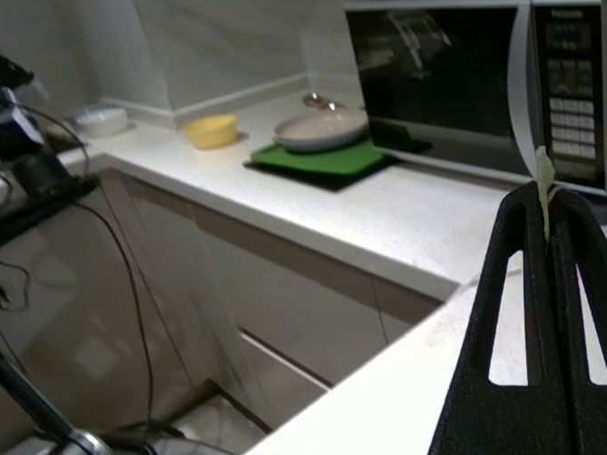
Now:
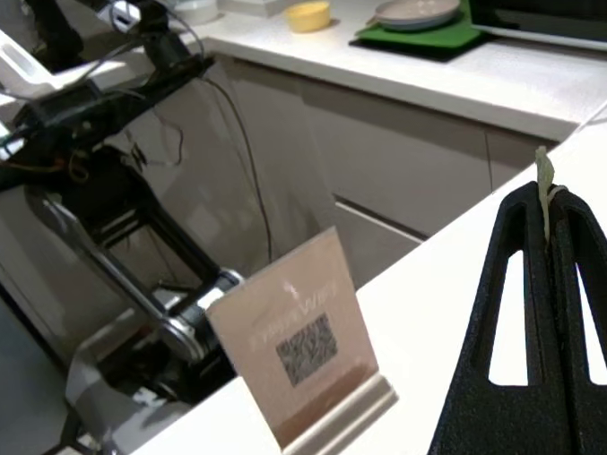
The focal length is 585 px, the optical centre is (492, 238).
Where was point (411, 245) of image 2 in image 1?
[319, 392]
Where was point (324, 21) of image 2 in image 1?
[229, 137]
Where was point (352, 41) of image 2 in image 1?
[247, 163]
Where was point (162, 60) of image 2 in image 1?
[32, 184]
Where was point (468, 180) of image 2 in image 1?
[363, 331]
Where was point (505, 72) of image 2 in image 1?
[397, 206]
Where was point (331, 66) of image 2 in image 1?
[213, 193]
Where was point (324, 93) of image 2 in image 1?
[214, 220]
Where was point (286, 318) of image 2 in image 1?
out of view
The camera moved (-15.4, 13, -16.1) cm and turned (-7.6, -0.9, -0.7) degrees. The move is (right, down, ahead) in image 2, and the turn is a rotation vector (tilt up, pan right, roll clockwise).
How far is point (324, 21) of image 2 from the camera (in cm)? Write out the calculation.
In image 1: (229, 137)
Lens distortion: small
Without the rotation = (229, 137) rotated by (7.6, 0.9, 0.7) degrees = (233, 52)
Disparity in x = 233 - 324 = -91 px
Pixels from centre = 233 - 492 = -259 px
Depth = (focal length * move right - pixels from centre * move ahead) / disparity = (585 * (-15.4) - (-259) * (-16.1)) / (-91) = (-9009 - 4169.9) / (-91) = -13178.9 / (-91) = 144.8 cm
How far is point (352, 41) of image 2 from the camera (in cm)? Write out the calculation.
In image 1: (247, 163)
Lens distortion: small
Without the rotation = (247, 163) rotated by (7.6, 0.9, 0.7) degrees = (253, 80)
Disparity in x = 253 - 352 = -99 px
Pixels from centre = 253 - 492 = -239 px
Depth = (focal length * move right - pixels from centre * move ahead) / disparity = (585 * (-15.4) - (-239) * (-16.1)) / (-99) = (-9009 - 3847.9) / (-99) = -12856.9 / (-99) = 129.9 cm
